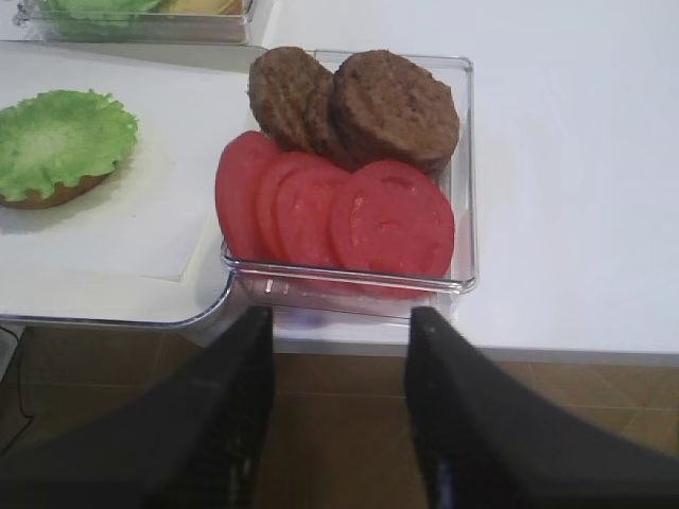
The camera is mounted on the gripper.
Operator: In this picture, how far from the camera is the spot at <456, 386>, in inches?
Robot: It's roughly 3.2 inches from the lens.
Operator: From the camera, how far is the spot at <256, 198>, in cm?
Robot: The spot at <256, 198> sits about 28.1 centimetres away.
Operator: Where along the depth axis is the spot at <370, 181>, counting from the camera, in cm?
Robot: I'd estimate 29.9 centimetres.
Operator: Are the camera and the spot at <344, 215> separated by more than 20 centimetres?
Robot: yes
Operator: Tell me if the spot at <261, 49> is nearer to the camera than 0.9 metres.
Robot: yes
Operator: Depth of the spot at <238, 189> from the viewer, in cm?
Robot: Roughly 27.4 centimetres.
